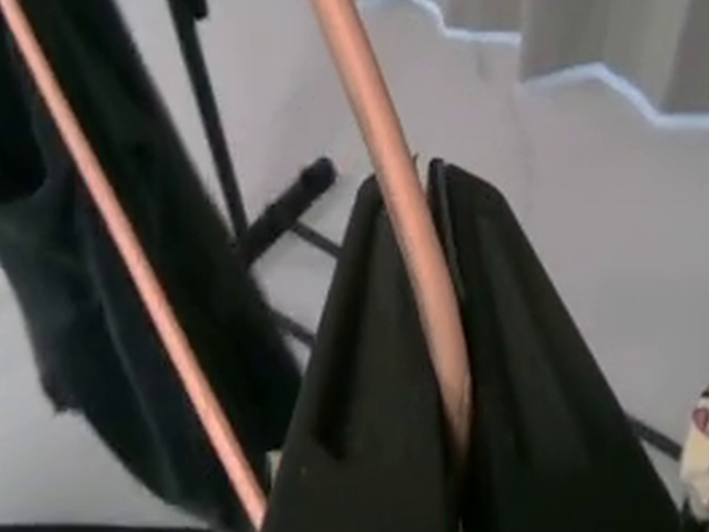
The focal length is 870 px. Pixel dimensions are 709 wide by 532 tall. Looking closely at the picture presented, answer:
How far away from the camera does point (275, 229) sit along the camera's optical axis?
1.321 m

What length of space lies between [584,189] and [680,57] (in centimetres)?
24.8

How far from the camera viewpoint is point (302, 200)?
4.418 ft

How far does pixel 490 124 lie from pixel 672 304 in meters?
0.423

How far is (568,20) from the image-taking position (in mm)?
1396

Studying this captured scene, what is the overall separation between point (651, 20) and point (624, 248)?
363mm

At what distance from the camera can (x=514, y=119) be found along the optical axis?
1.444 metres

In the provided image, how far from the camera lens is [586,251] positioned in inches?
50.78

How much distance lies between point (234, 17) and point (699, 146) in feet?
2.860

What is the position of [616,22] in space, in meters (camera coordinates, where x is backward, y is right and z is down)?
(-1.388, 0.425, -0.396)

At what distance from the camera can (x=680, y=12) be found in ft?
4.110

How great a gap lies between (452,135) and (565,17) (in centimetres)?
26.4

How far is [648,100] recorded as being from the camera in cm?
142.1

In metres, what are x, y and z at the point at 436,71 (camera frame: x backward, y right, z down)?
(-1.523, 0.144, -0.347)

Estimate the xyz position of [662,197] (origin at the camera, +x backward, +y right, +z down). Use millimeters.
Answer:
(-1334, 474, -107)

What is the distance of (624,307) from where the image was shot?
4.042 ft

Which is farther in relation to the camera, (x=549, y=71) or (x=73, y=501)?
(x=549, y=71)

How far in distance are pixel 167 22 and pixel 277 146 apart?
1.319ft

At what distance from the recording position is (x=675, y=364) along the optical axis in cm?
117.8
